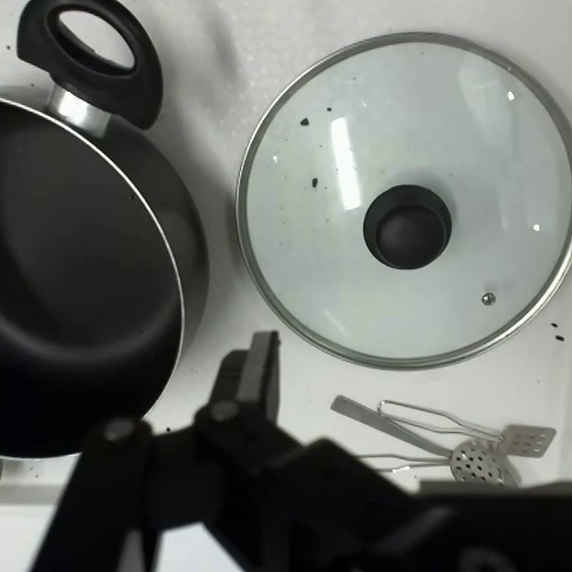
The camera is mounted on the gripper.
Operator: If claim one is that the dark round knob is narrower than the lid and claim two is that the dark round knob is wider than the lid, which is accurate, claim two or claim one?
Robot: claim one
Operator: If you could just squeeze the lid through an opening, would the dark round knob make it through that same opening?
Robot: yes
